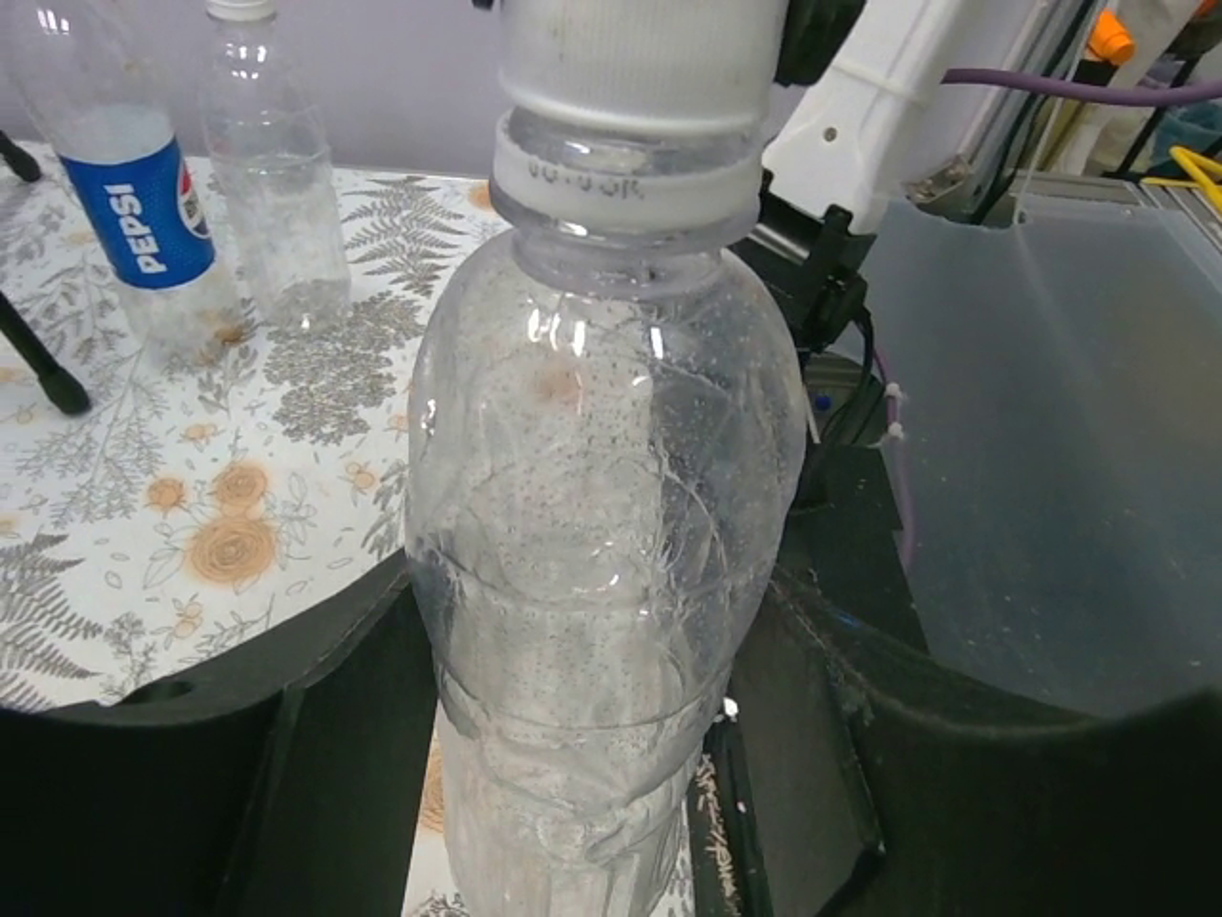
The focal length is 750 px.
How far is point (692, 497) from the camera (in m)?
0.10
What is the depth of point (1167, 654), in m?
0.42
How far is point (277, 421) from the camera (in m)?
0.45
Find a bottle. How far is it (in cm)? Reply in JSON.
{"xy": [270, 151], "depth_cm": 40.9}
